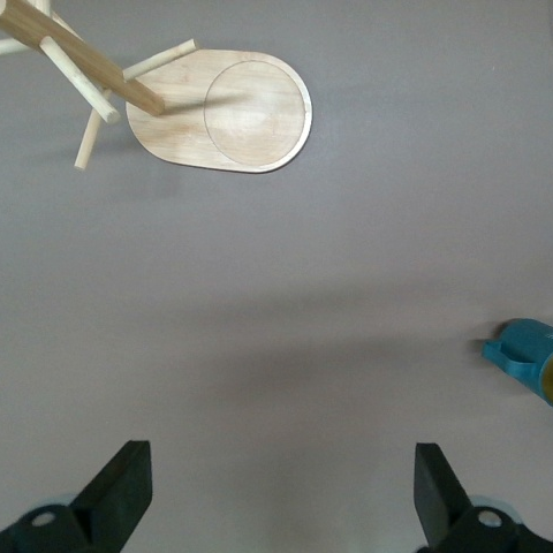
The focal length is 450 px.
> Looking at the gripper, is the cup @ <540, 362> off to its left or its right?
Right
> how far in front of the tool tip is the cup @ <540, 362>, along the approach
29.6 cm
